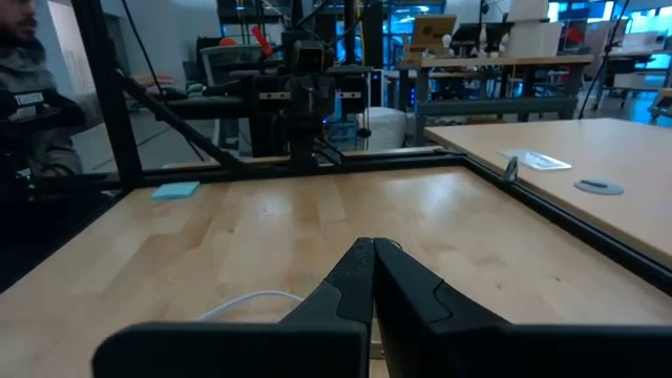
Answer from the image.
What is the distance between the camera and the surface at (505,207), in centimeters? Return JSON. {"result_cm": 56.4}
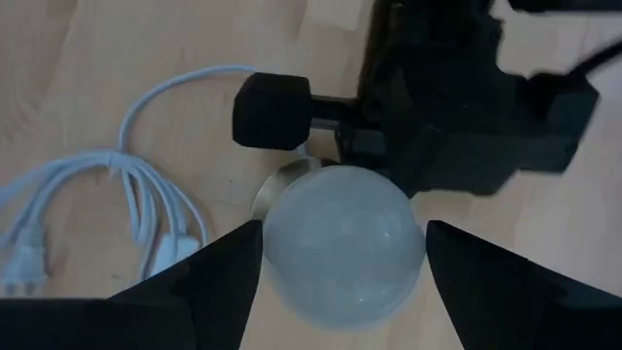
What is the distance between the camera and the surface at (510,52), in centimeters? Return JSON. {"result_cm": 27.0}
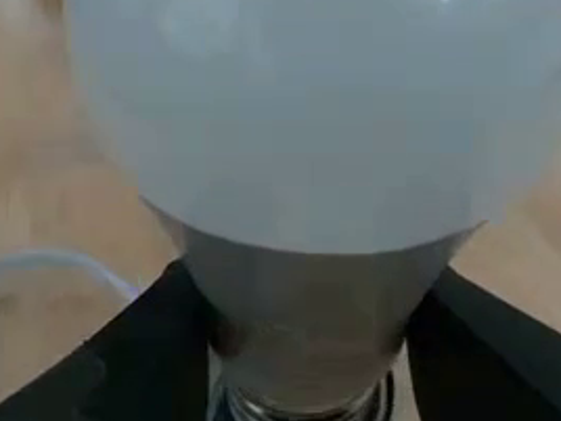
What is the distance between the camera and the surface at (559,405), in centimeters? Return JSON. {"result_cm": 6.5}
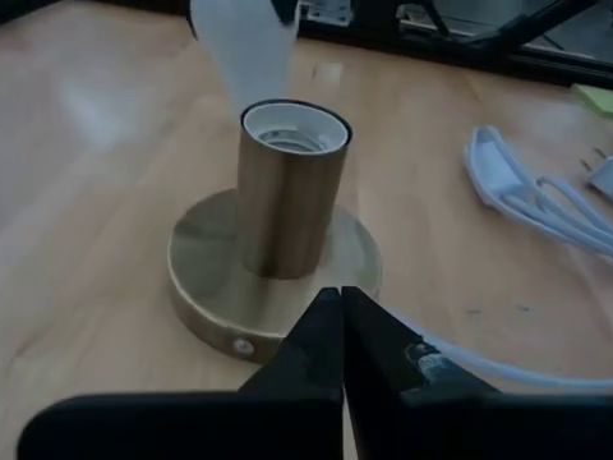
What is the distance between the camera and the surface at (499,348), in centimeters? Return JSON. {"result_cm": 18.9}
